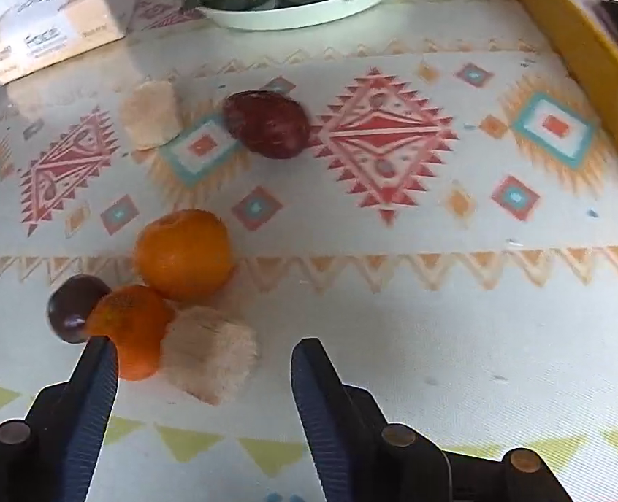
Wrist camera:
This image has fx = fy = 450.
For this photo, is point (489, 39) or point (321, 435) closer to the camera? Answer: Point (321, 435).
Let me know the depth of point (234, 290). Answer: 0.171 metres.
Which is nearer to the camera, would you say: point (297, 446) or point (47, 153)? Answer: Point (297, 446).
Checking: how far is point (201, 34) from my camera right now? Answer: 0.306 metres.
